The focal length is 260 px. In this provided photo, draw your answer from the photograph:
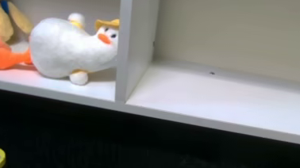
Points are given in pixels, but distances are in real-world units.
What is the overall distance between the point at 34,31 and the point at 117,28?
100 millimetres

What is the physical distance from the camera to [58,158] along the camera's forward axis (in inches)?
13.75

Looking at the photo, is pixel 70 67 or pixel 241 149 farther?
pixel 241 149

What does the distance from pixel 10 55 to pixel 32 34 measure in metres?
0.05

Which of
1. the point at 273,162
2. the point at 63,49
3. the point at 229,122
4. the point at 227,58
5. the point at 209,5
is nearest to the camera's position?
the point at 229,122

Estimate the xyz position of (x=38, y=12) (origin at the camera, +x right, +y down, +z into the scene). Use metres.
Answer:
(-0.184, -0.119, 0.474)

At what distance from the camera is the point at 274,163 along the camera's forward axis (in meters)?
0.37

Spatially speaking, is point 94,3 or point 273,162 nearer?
point 273,162

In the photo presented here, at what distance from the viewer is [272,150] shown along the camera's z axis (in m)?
0.40

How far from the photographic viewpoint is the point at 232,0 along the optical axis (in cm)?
43.7

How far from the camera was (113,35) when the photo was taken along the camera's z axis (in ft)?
1.11

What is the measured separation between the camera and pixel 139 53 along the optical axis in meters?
0.35

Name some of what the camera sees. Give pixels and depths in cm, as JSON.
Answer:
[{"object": "white duck plush", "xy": [79, 48], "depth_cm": 33.3}]

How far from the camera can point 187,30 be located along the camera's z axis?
0.47m

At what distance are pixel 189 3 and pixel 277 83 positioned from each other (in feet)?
0.70

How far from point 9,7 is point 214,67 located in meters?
0.35

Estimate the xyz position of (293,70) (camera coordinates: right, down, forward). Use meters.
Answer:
(0.272, -0.026, 0.465)

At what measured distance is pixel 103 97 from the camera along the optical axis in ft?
1.07
